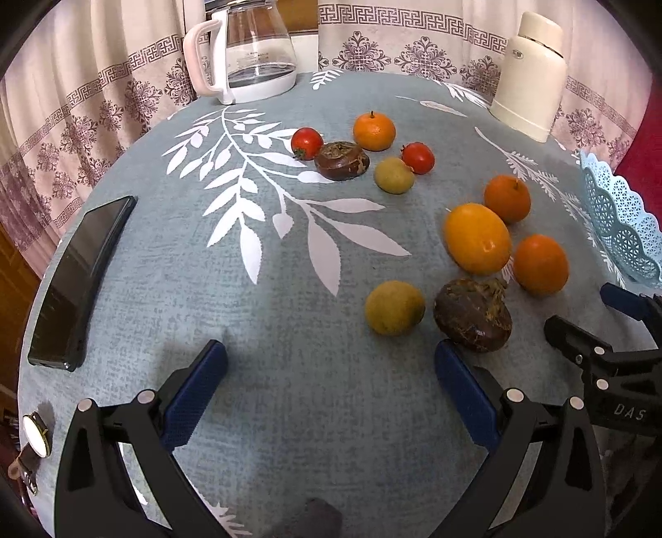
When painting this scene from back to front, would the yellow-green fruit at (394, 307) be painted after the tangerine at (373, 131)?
yes

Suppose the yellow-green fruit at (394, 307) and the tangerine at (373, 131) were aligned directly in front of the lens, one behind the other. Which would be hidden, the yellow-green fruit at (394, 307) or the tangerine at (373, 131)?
the tangerine

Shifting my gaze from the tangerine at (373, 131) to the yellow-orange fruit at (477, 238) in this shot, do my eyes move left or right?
right

